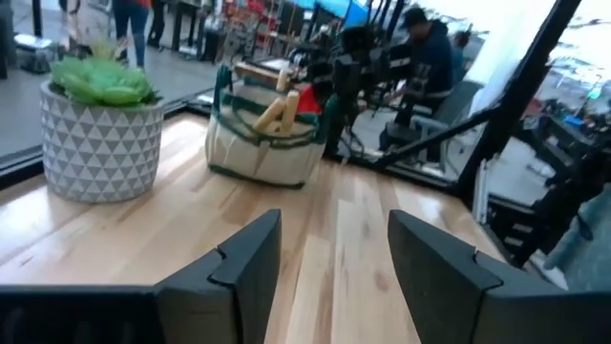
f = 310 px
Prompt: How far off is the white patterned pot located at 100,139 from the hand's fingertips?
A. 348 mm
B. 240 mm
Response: A.

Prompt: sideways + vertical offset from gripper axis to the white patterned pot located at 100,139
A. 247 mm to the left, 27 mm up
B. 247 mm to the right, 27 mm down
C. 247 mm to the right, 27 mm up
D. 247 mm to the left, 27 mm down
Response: D.

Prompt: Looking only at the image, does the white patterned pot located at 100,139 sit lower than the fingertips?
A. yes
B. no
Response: B.

